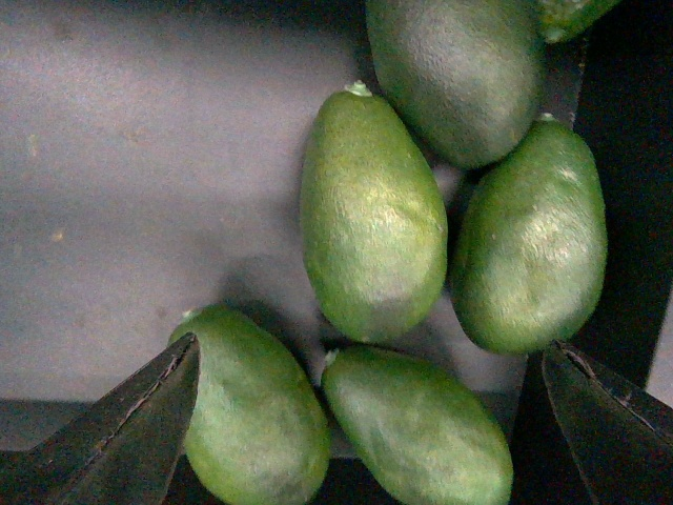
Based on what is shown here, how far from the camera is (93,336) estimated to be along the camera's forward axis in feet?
0.638

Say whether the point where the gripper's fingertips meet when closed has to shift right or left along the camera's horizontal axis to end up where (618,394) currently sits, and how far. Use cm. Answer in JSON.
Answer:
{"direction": "right", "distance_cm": 4.5}

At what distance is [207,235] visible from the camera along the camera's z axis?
0.620 feet

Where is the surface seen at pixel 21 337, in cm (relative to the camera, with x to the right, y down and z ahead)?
(-14.5, 3.7, 19.1)

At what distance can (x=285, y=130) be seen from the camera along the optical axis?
0.599 ft

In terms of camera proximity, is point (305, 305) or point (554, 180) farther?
point (305, 305)

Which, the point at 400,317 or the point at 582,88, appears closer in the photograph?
the point at 400,317

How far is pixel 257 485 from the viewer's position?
156mm

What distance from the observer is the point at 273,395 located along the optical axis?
15.5 cm

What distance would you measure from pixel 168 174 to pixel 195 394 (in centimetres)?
11.6

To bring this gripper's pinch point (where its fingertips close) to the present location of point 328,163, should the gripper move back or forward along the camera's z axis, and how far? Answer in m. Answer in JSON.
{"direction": "forward", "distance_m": 0.042}

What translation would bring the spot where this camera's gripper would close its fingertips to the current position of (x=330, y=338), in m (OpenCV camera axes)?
(-0.011, 0.017, 0.105)

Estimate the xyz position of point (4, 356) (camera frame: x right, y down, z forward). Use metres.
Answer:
(-0.154, 0.046, 0.192)

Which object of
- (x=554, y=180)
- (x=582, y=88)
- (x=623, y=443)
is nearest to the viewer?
(x=623, y=443)

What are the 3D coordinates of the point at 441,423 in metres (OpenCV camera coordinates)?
(0.041, 0.065, 0.163)

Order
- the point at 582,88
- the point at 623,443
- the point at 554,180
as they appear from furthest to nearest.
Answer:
the point at 582,88
the point at 554,180
the point at 623,443

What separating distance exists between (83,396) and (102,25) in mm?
166

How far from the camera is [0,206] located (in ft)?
0.585

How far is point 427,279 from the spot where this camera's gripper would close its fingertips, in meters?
0.057

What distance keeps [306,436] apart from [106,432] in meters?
0.106

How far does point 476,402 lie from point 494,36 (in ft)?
0.458

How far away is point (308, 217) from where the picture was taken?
0.151 m

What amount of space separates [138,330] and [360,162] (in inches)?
5.25

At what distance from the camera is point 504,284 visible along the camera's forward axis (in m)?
0.154

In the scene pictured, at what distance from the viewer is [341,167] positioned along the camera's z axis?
5.52 inches

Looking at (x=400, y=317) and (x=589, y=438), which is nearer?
(x=589, y=438)

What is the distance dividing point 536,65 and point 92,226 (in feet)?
0.614
